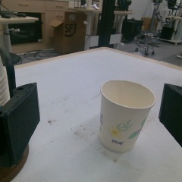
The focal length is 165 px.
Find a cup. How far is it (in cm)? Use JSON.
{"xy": [125, 114], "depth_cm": 18.3}
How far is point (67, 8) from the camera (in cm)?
227.1
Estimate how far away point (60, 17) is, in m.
2.794
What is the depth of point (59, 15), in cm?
277.1
